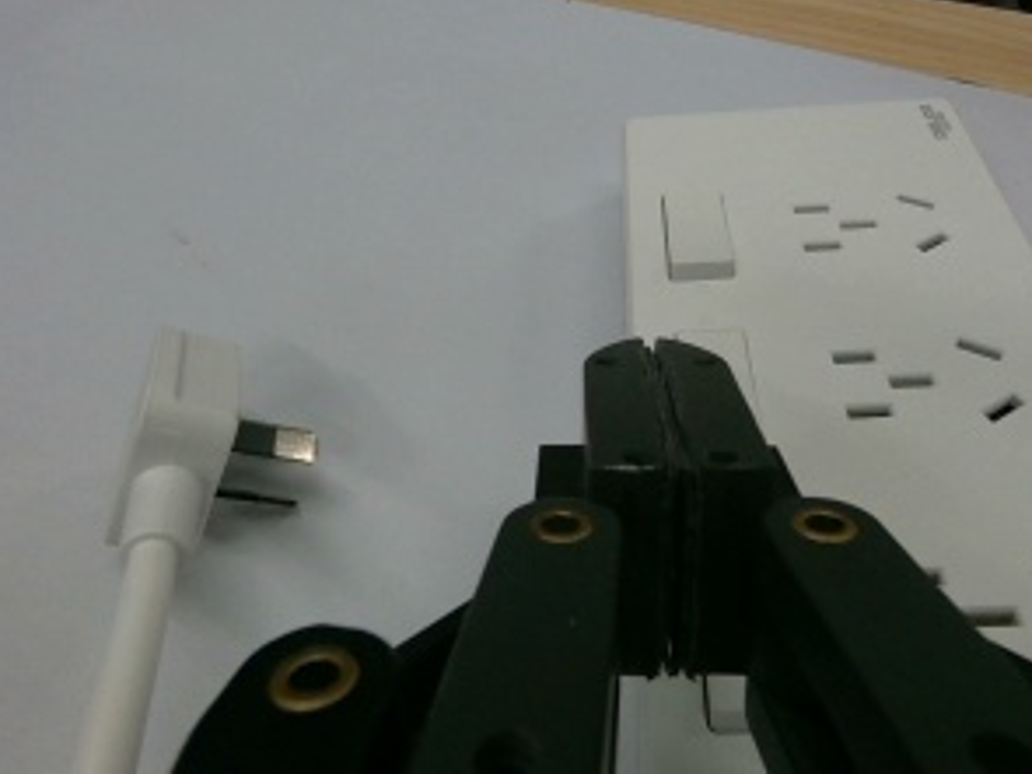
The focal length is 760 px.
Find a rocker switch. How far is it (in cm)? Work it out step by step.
Pixel: (697, 236)
Edges: (666, 234), (729, 234)
Apparent span = 729 − 666 = 63 px
True span ≈ 1.4 cm
Depth = focal length × true span / apparent span = 760 × 1.4 / 63 = 16.9 cm
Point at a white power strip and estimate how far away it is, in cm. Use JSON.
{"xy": [893, 369], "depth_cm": 14.0}
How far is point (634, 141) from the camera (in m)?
0.196
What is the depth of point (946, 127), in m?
0.187
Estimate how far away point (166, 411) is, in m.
0.133
